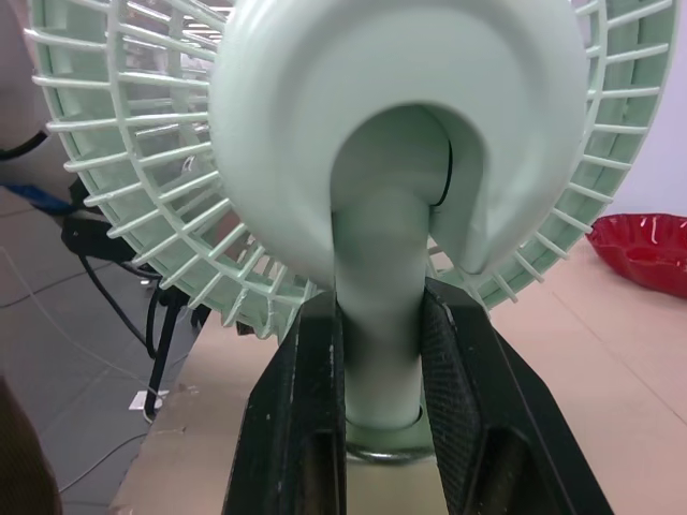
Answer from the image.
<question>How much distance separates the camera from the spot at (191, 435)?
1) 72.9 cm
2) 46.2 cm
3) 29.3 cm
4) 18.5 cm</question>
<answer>3</answer>
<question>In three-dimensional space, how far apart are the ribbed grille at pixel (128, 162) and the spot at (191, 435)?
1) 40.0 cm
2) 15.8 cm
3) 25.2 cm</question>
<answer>3</answer>
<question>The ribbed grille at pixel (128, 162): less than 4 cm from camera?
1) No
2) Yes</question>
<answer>1</answer>
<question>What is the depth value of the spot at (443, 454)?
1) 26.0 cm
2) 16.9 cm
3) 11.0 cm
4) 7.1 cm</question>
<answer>4</answer>
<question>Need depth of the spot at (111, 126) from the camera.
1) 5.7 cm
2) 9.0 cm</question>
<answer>2</answer>
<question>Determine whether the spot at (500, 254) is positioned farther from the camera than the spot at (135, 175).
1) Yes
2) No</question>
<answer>2</answer>
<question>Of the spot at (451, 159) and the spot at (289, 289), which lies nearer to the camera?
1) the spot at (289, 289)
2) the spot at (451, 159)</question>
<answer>2</answer>
